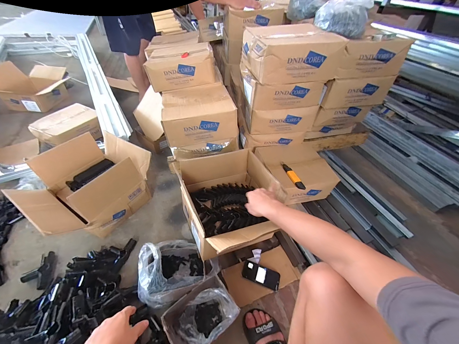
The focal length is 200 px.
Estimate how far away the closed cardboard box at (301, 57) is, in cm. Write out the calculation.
Opposite edges: (241, 55), (345, 50)
True span parallel to the image plane ≈ 43.7 cm
Span in pixels = √((345 - 241)² + (55 - 50)²) = 104 px
Depth = focal length × true span / span in pixels = 200 × 43.7 / 104 = 84.0 cm
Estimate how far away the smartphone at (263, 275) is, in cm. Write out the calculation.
Opposite edges: (242, 267), (279, 283)
True span parallel to the image plane ≈ 15.5 cm
Span in pixels = √((279 - 242)² + (283 - 267)²) = 40 px
Depth = focal length × true span / span in pixels = 200 × 15.5 / 40 = 77.5 cm
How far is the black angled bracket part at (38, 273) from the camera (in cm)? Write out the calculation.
Opposite edges: (22, 283), (54, 251)
True span parallel to the image plane ≈ 16.5 cm
Span in pixels = √((54 - 22)² + (283 - 251)²) = 45 px
Depth = focal length × true span / span in pixels = 200 × 16.5 / 45 = 73.3 cm
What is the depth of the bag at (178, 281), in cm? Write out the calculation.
Opposite edges: (137, 270), (219, 270)
True span parallel to the image plane ≈ 30.1 cm
Span in pixels = 219 - 137 = 82 px
Depth = focal length × true span / span in pixels = 200 × 30.1 / 82 = 73.4 cm
